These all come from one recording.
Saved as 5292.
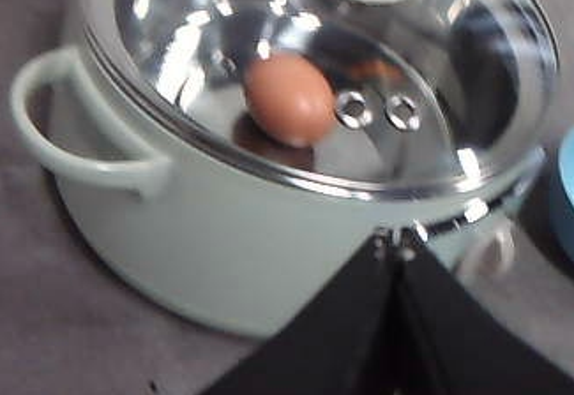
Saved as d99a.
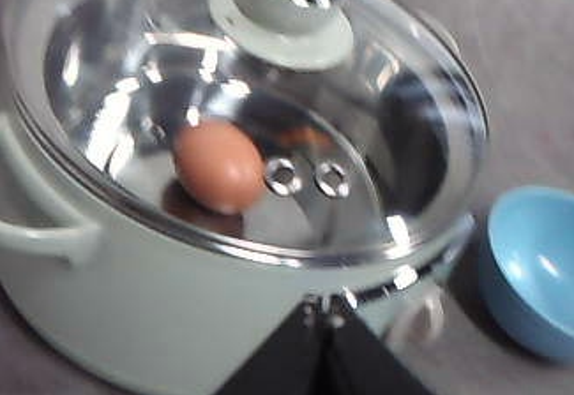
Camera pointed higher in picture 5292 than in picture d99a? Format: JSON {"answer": "no"}
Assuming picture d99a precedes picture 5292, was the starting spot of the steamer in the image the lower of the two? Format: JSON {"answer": "yes"}
